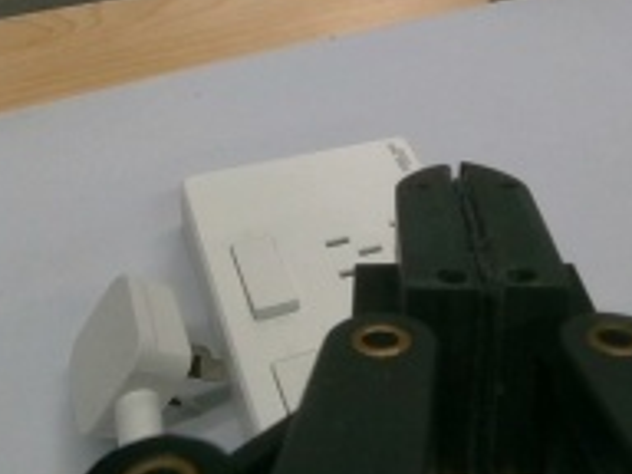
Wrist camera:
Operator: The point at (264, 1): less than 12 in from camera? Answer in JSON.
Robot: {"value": false}
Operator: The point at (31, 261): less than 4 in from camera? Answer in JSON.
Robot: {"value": false}
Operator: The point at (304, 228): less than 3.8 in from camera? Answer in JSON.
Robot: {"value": false}
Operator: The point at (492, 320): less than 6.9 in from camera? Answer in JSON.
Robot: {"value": true}
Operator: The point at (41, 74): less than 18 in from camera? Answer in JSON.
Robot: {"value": true}
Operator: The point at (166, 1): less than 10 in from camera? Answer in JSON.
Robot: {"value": false}
